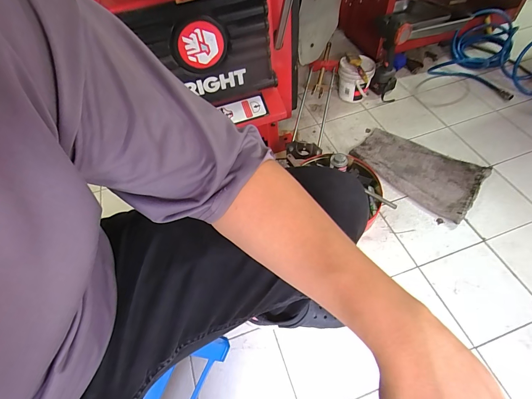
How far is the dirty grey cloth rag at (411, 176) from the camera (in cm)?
93.2
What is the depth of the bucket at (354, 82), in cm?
112.5
